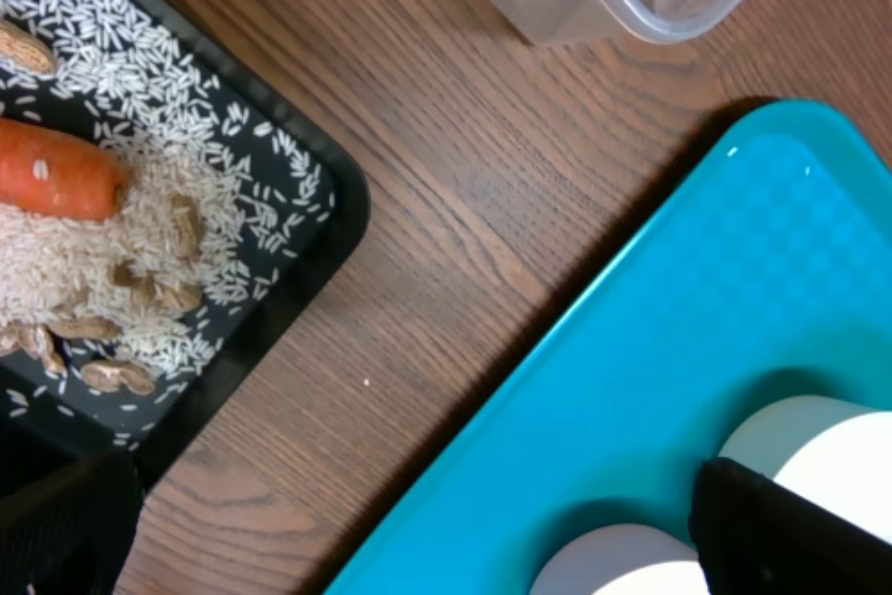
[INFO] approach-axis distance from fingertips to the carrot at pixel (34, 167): 121 mm
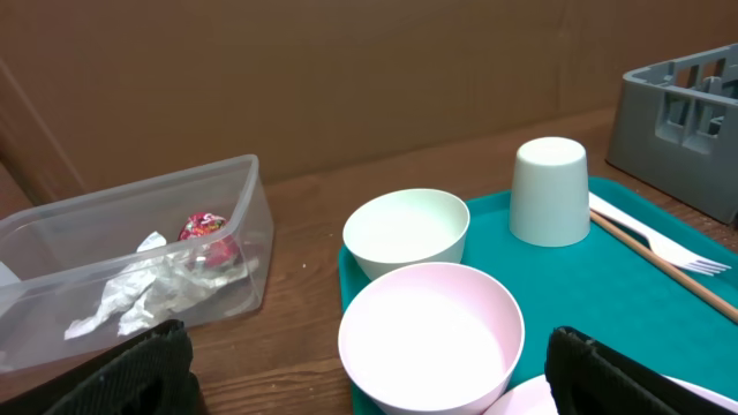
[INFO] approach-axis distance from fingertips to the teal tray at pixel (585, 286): 173 mm
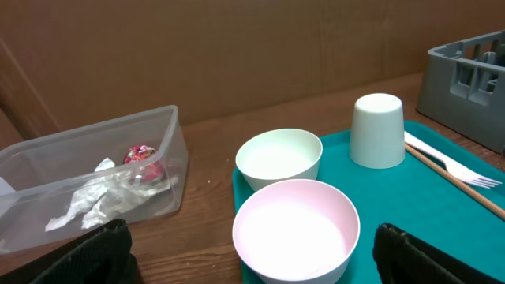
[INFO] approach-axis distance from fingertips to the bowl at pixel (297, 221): 147 mm
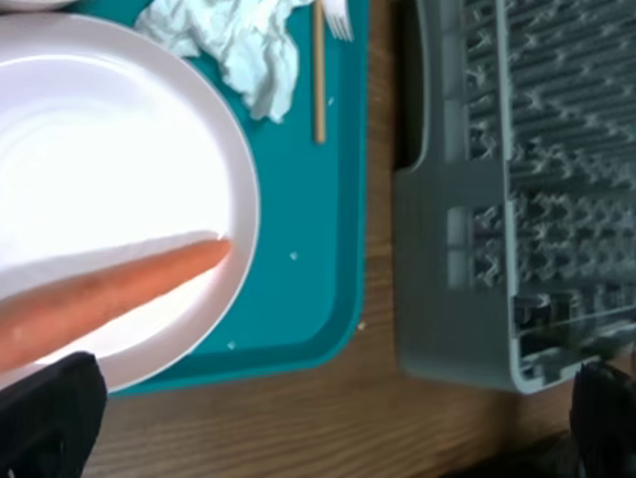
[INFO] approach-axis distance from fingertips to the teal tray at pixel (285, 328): 193 mm
